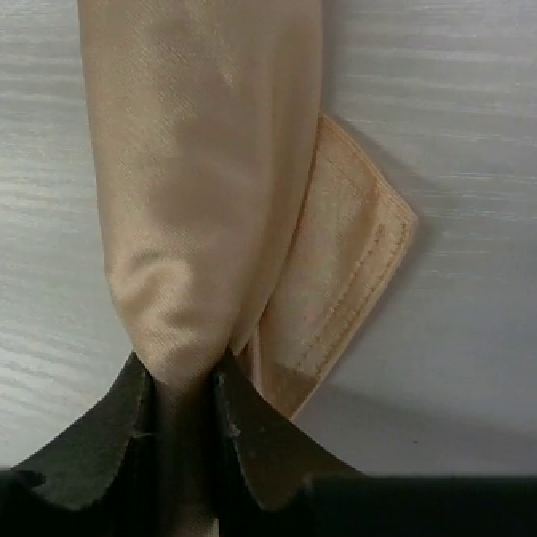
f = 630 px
Along the gripper's pointing direction, how far is the fingertip plane from the cloth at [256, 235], in cm?
=> about 0.6 cm
Give the horizontal offset in the image from the fingertips to the cloth. Report lengths in cm.
=> 1.5 cm to the right
